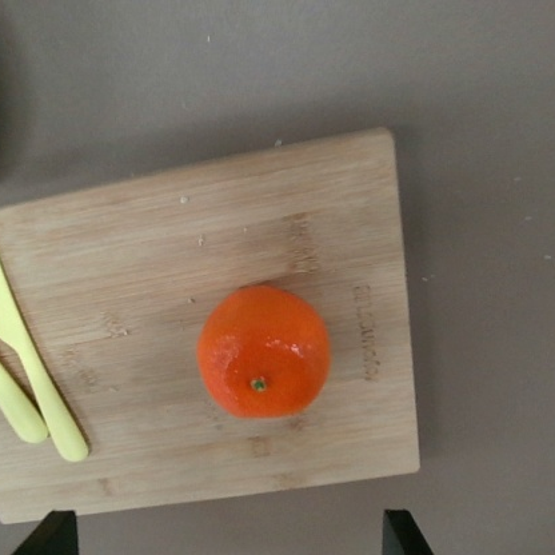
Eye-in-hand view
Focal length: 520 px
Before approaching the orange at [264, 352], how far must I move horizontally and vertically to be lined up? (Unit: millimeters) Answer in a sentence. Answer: It needs 10 mm right and 40 mm up.
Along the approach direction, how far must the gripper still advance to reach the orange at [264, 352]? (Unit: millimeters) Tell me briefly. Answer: 103 mm forward.
